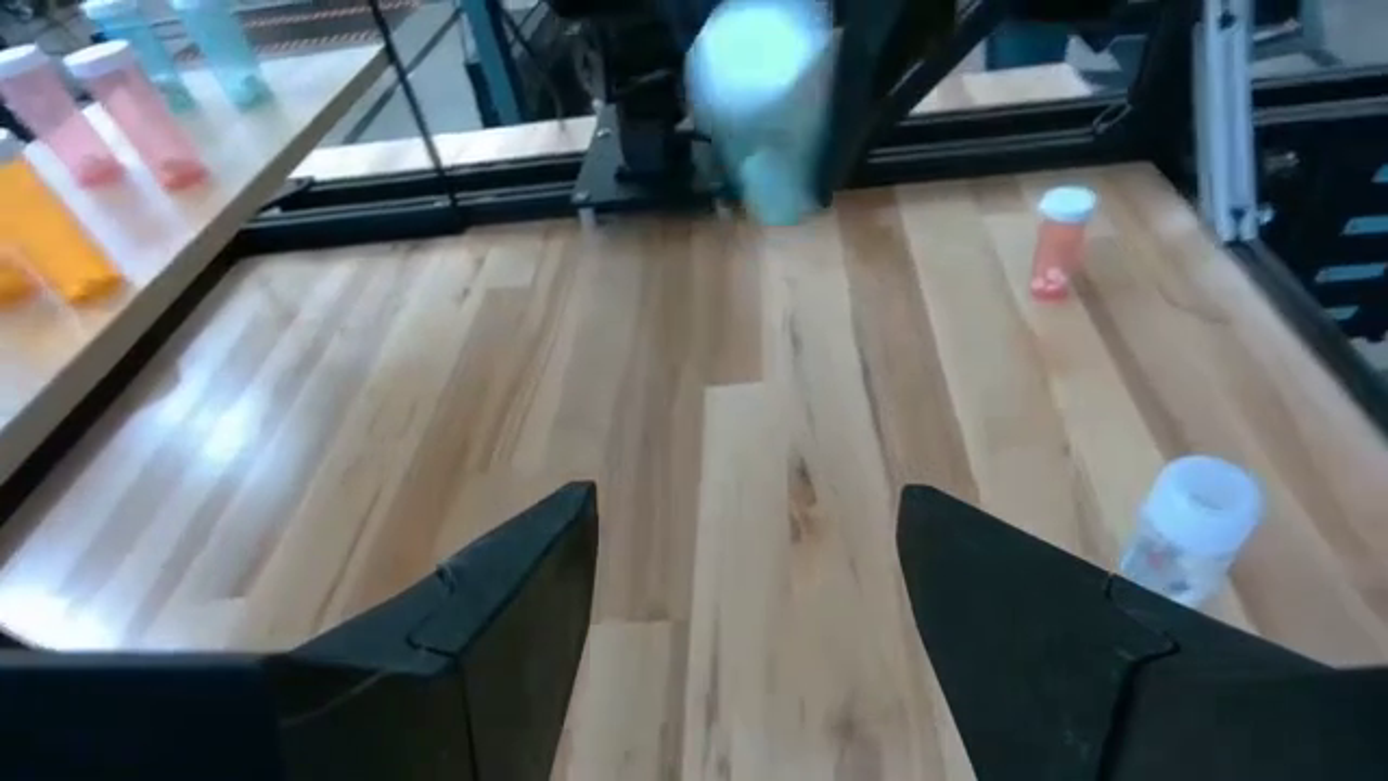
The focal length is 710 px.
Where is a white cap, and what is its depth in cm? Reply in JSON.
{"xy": [1202, 508], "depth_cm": 24.8}
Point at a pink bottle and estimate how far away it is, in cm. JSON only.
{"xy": [113, 77], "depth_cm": 32.0}
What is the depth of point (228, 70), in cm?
41.9
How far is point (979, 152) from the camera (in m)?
0.528
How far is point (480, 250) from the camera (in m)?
0.563
